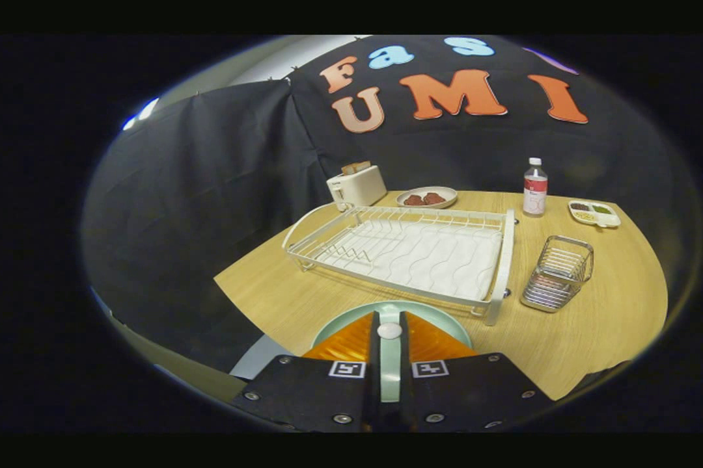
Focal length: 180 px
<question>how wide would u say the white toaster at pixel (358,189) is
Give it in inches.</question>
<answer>~5.0 in</answer>
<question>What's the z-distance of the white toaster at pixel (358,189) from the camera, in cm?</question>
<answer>~68.1 cm</answer>
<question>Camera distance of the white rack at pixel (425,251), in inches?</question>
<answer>~15.6 in</answer>
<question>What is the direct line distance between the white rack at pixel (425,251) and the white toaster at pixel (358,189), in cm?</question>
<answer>~39.9 cm</answer>
